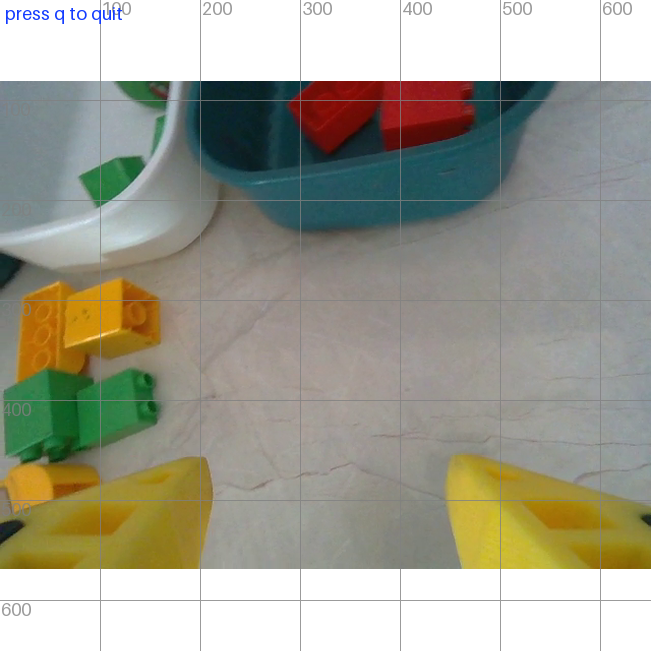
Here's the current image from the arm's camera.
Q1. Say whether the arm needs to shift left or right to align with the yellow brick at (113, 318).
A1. left

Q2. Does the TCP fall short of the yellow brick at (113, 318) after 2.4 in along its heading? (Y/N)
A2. Y

